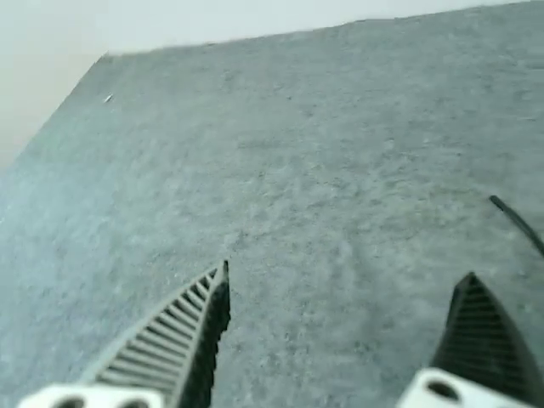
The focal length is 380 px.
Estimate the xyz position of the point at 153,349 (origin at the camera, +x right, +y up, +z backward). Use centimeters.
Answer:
(-2.6, -3.2, -8.5)

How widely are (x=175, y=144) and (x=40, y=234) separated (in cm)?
14.4

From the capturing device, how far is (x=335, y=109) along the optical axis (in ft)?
1.118

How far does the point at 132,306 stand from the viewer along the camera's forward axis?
0.881 ft

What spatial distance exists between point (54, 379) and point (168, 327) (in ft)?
0.694

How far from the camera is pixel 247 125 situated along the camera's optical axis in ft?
1.186

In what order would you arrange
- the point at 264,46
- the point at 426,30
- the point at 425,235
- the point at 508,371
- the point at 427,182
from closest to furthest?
the point at 508,371 < the point at 425,235 < the point at 427,182 < the point at 426,30 < the point at 264,46

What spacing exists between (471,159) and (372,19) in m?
0.224

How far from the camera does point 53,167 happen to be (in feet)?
1.325

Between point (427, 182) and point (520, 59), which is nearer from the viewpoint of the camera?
point (427, 182)

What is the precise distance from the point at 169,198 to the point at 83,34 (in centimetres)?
35.1

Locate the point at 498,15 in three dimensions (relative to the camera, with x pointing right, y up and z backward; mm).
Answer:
(216, 178, -361)

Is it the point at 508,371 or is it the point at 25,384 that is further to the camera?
the point at 25,384

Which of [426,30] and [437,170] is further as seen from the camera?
[426,30]

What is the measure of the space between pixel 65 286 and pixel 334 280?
206mm

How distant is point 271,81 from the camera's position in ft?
1.298

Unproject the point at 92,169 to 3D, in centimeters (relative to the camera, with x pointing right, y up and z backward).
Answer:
(-17.8, 3.5, -38.4)

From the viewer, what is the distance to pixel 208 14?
0.457 metres

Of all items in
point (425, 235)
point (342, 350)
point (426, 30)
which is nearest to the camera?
point (342, 350)

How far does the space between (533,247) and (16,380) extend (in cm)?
33.6

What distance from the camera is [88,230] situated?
32.9 centimetres

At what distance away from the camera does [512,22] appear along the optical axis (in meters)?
0.349

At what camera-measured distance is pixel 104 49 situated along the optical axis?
1.778 ft
